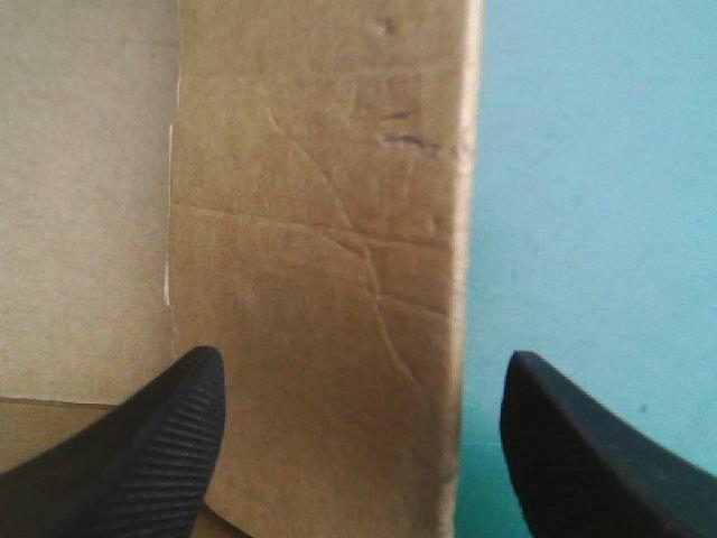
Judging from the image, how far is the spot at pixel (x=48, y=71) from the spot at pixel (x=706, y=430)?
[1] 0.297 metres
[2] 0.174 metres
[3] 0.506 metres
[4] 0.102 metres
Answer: [1]
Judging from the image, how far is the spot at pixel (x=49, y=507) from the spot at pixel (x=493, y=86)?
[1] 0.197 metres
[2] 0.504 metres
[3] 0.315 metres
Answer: [1]
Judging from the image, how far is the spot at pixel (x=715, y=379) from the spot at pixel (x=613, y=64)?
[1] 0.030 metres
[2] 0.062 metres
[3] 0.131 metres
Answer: [3]
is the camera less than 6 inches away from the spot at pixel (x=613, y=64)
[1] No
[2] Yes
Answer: [1]
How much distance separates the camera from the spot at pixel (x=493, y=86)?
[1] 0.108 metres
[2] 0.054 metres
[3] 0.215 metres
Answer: [3]
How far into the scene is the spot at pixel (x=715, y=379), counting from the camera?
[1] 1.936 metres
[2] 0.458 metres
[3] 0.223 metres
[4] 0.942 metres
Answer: [3]
